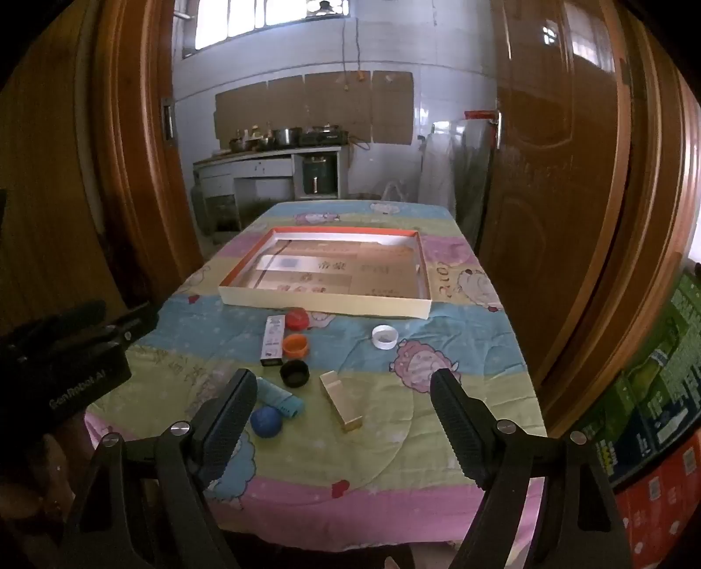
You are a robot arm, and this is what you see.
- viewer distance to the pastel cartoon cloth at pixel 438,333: 32cm
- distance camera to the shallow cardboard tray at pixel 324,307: 35cm
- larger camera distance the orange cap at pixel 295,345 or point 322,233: point 322,233
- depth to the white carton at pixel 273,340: 31cm
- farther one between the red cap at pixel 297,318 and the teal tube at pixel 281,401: the red cap
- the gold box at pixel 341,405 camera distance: 23cm
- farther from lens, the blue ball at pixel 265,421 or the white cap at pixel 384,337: the white cap
